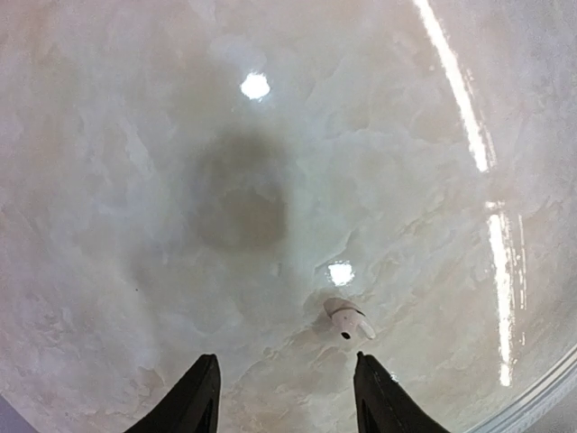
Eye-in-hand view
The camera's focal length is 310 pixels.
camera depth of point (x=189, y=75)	0.121 metres
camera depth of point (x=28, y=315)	0.140 metres
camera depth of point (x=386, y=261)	0.154 metres
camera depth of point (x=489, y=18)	0.125 metres
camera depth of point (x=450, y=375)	0.189 metres
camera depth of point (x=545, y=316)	0.192 metres
